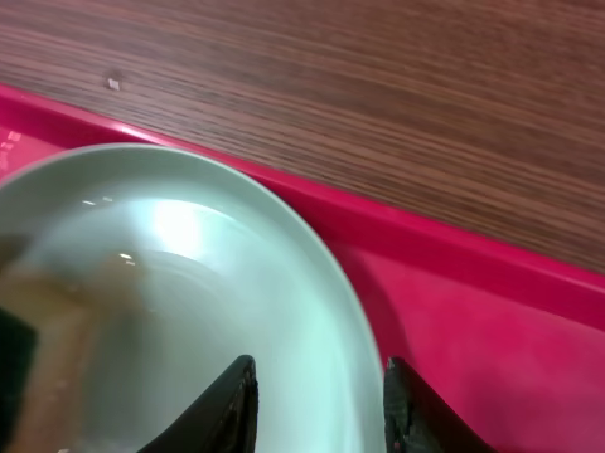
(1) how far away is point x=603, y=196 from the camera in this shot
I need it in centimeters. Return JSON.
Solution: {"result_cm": 13.7}
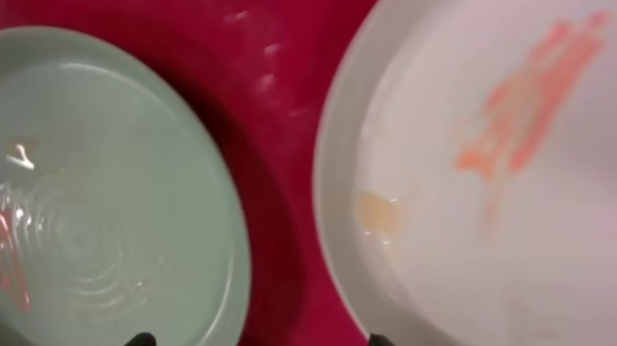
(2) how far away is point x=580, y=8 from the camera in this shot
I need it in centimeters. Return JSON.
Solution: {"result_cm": 14.3}
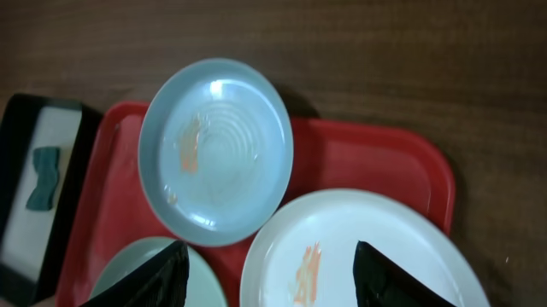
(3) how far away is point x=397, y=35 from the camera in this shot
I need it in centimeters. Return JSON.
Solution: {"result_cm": 25.7}
